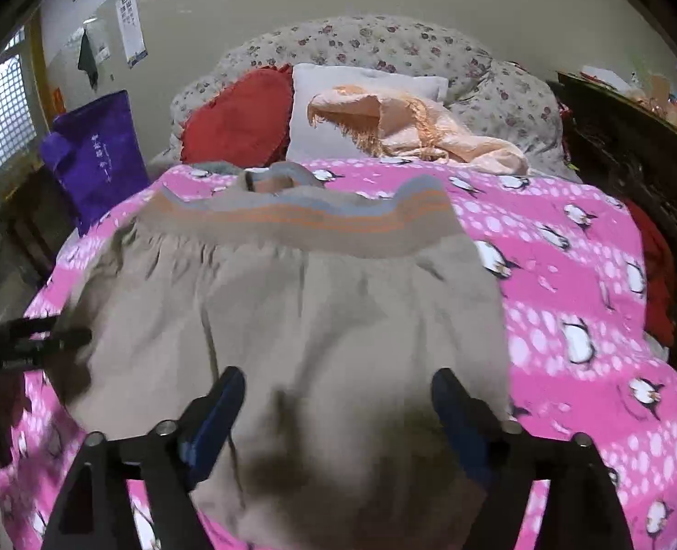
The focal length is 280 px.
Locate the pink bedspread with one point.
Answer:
[582, 273]

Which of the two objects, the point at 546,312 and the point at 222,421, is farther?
the point at 546,312

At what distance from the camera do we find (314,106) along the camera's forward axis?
0.548 m

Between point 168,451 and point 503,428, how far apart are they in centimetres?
9.9

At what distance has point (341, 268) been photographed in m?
0.205

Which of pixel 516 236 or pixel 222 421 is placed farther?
pixel 516 236

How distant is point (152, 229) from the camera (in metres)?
0.252

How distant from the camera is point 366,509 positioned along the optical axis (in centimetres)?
10.7

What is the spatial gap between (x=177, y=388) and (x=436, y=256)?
0.666 feet

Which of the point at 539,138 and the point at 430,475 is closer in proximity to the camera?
the point at 430,475

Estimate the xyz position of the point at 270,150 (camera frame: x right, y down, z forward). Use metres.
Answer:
(-0.180, -0.334, 0.688)

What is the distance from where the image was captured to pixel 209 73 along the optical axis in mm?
723

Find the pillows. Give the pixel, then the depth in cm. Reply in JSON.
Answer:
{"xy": [320, 138], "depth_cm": 59.9}

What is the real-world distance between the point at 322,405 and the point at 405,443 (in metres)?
0.051

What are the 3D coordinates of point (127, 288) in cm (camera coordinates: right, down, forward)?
(-20.7, 1.0, 22.0)

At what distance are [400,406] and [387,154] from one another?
520 millimetres

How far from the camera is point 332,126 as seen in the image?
577 mm

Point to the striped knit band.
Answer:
(298, 218)

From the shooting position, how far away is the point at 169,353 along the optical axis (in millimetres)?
173

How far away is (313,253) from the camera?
0.713ft
